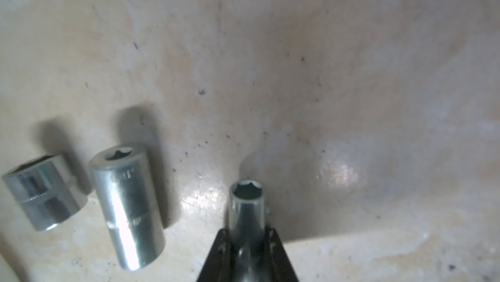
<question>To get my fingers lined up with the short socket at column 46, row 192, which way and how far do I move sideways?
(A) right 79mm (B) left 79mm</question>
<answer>(B) left 79mm</answer>
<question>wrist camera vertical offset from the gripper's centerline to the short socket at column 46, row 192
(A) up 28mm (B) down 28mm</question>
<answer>(A) up 28mm</answer>
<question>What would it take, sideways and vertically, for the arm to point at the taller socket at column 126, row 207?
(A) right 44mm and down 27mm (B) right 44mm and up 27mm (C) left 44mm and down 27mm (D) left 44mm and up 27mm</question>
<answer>(D) left 44mm and up 27mm</answer>
